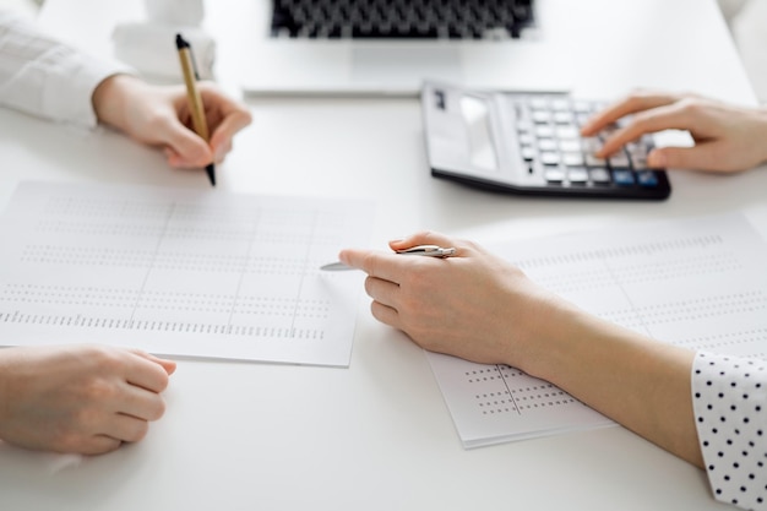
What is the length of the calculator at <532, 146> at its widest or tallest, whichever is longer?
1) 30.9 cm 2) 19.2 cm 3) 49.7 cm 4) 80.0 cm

2) 19.2 cm

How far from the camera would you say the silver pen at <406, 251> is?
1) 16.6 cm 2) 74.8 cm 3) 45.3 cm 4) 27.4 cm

2) 74.8 cm

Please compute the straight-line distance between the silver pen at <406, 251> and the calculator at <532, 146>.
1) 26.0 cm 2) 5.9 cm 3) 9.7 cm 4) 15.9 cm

4) 15.9 cm

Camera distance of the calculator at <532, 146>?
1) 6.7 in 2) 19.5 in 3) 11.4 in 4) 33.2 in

4) 33.2 in

